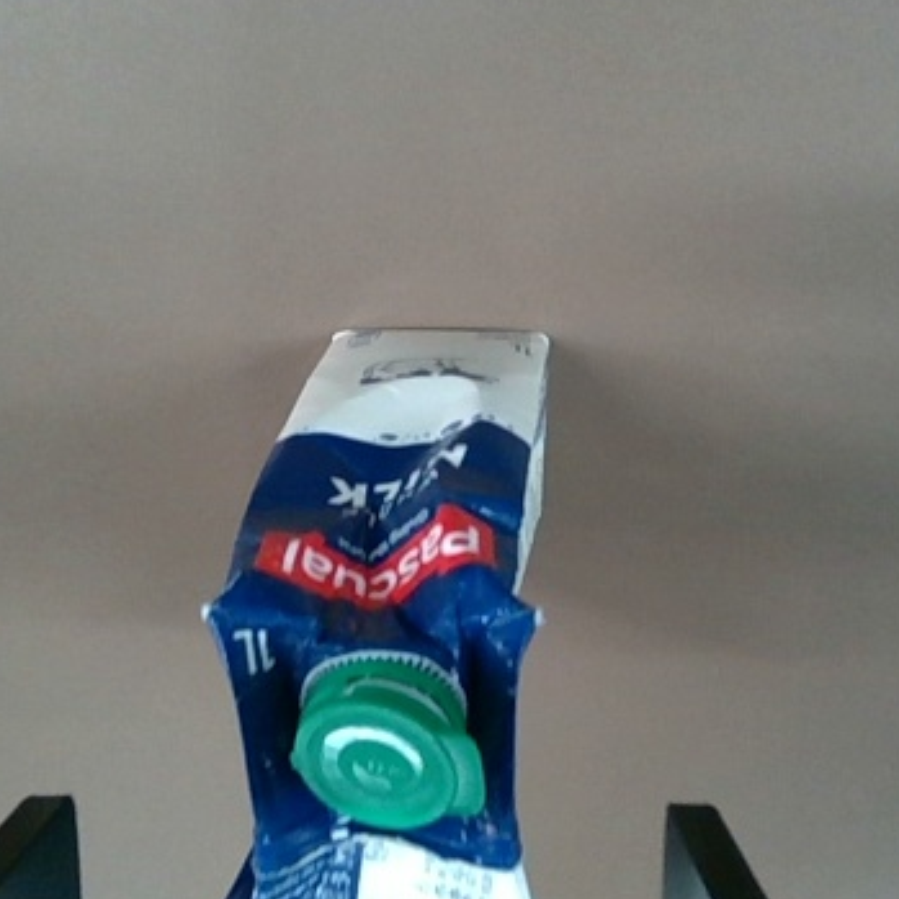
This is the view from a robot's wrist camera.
### The green cap — depth? No need to be exact. Reply in plain English.
Relative to the camera, the green cap sits at a depth of 170mm.

### Hey, how wide's the green cap? No need to be exact. Reply in plain English.
Side to side, the width of the green cap is about 31mm.

